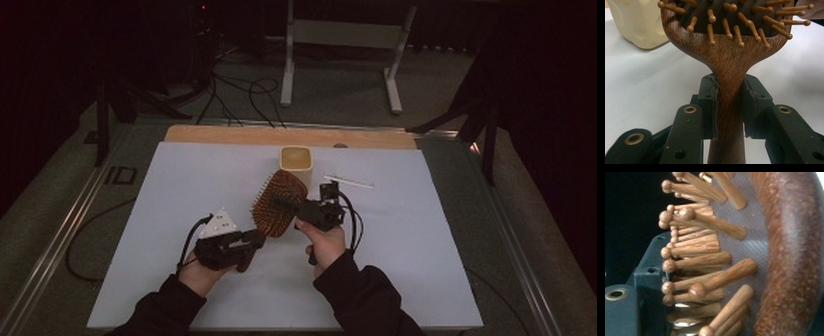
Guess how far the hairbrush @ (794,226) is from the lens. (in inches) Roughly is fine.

That's 2 inches.

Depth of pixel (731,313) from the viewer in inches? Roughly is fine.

Roughly 3 inches from the viewpoint.

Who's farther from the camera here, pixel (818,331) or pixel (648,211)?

Probably pixel (648,211).

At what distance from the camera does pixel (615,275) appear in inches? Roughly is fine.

Its depth is about 43 inches.

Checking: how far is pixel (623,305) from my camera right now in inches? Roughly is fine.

That's 3 inches.

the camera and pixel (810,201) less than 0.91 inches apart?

no

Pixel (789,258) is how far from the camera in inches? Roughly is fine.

Roughly 2 inches from the viewpoint.

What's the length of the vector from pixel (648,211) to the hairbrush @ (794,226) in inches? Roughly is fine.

It comes to 44 inches.

